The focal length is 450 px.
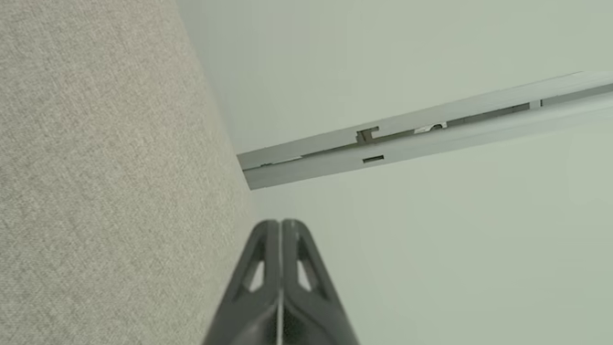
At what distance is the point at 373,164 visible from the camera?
76.6 centimetres

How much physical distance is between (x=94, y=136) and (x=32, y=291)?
9.0 cm

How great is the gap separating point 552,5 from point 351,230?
45.3 centimetres

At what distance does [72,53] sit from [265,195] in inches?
22.97

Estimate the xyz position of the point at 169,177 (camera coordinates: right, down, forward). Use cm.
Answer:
(-9.1, 0.3, 29.1)

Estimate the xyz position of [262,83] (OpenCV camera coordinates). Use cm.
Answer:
(-6.9, -14.0, 71.1)

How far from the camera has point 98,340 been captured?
0.196m

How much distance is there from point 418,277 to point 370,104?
1.178 ft

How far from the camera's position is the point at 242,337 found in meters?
0.068

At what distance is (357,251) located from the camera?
0.845m

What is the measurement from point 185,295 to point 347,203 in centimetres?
54.7

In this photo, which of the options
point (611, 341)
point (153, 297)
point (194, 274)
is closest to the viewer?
point (153, 297)

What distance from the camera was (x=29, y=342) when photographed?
0.530 feet

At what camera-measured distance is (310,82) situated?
0.707m

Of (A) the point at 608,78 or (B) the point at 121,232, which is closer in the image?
(B) the point at 121,232

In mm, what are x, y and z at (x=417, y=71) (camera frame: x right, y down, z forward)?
(164, -149, 692)

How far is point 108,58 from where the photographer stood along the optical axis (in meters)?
0.258

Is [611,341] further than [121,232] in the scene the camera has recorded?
Yes

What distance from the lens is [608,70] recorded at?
673 mm

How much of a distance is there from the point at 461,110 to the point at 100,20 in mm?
582

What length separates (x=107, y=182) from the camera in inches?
8.99

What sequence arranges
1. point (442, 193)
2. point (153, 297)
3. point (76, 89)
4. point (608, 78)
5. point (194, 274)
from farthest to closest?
point (442, 193) > point (608, 78) > point (194, 274) > point (153, 297) > point (76, 89)

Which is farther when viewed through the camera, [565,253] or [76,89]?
[565,253]
